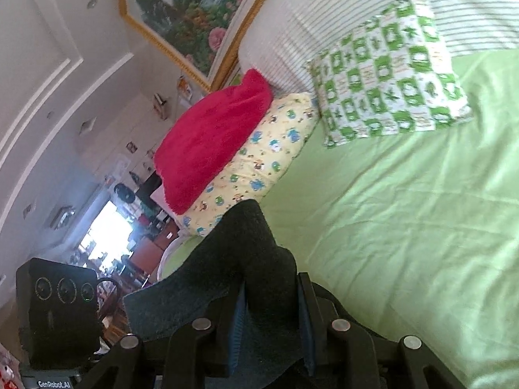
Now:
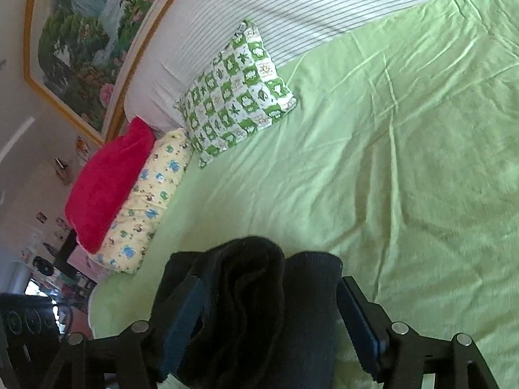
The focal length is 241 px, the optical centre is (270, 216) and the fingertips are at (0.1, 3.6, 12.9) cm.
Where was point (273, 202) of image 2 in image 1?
[439, 261]
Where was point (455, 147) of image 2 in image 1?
out of view
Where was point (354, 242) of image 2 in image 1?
[513, 379]
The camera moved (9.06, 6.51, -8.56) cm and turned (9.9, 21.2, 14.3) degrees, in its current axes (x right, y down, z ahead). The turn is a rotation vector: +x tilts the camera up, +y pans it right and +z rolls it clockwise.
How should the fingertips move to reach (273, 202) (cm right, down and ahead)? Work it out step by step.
Same point in image 1: (439, 261)
Lens distortion: too large to triangulate
Depth ≈ 31.8 cm
Right of the camera = (x − centre x) × depth / focal length = (273 − 270) × 31.8 / 241 = 0.4 cm
Down from the camera = (y − centre y) × depth / focal length = (202 − 216) × 31.8 / 241 = -1.8 cm
From the fingertips = (right, down, depth) − fingertips = (0.4, -1.8, 31.8) − (0.1, 3.6, 12.9) = (0.3, -5.4, 18.9) cm
Between the fingers? no
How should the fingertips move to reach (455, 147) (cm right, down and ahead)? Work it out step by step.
Same point in image 1: out of view, so can't triangulate
Depth ≈ 14.6 cm
Right of the camera ≈ 15.1 cm
Down from the camera ≈ -5.6 cm
From the fingertips = (right, down, depth) − fingertips = (15.1, -5.6, 14.6) − (0.1, 3.6, 12.9) = (15.0, -9.2, 1.7) cm
Between the fingers? no
